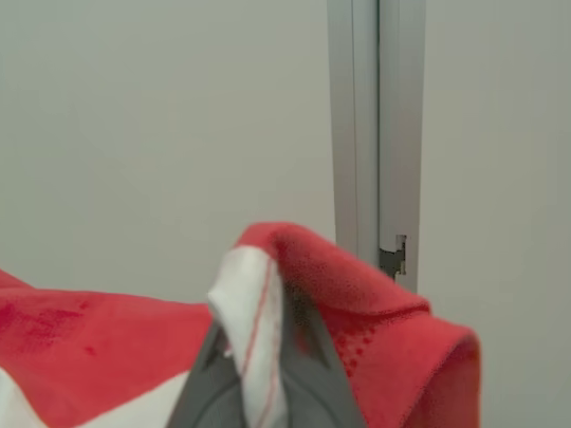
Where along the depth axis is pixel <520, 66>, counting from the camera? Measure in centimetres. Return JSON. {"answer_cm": 35.8}
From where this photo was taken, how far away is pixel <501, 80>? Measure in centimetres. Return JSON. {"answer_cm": 36.3}
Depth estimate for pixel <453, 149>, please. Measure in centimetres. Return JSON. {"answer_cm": 38.2}
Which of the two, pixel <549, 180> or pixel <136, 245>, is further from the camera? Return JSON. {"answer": "pixel <136, 245>"}
